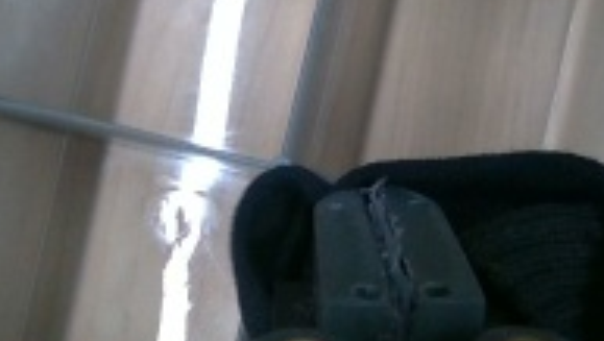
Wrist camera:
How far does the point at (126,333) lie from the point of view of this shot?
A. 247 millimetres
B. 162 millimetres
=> B
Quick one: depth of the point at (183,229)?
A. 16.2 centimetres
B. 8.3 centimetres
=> A
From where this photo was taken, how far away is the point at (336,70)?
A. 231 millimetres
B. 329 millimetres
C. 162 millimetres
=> C
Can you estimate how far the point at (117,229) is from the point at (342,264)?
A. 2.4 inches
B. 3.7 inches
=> B
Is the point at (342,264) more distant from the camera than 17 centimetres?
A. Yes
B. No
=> B
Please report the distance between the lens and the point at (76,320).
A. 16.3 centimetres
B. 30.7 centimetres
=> A
